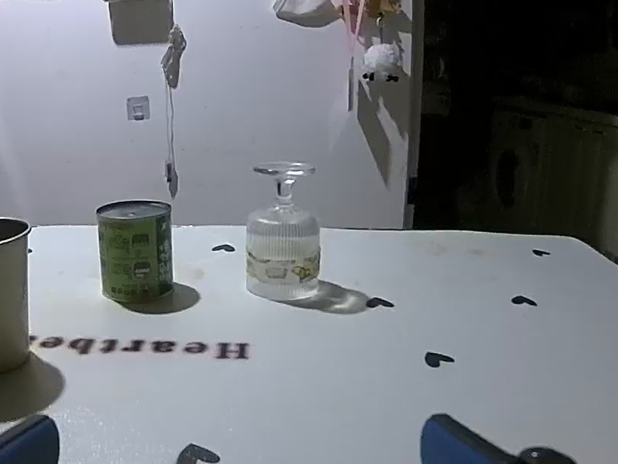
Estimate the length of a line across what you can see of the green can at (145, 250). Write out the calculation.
Real span ≈ 6.6 cm
Opposite edges: (100, 252), (171, 250)
Span in pixels = √((171 − 100)² + (252 − 250)²) = 71 px
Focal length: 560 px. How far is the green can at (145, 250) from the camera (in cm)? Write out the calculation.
Distance = focal length × real span ÷ span in pixels = 560 × 6.6 ÷ 71 = 52.1 cm
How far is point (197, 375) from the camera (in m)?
0.396
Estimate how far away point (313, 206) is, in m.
1.331
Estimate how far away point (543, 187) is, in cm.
243.7
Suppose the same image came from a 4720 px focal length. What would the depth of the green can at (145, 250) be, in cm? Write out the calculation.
Distance = focal length × real span ÷ span in pixels = 4720 × 6.6 ÷ 71 = 438.8 cm
